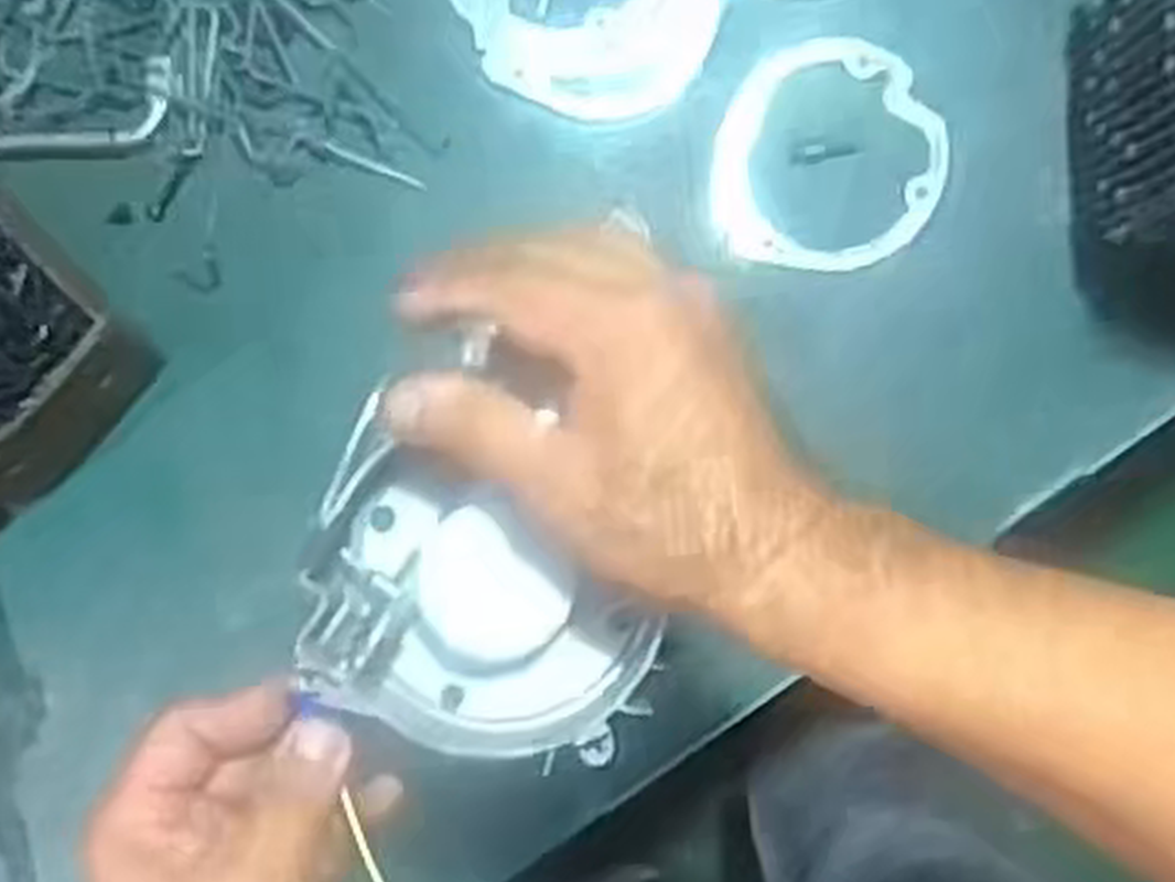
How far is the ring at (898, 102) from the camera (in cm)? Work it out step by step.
Edges: (710, 156), (951, 156)
Actual size ≈ 10.8 cm
Apparent size = 951 − 710 = 241 px
Focal length ≈ 1440 px
Distance from the camera = focal length × actual size ÷ apparent size = 1440 × 10.8 ÷ 241 = 64.5 cm
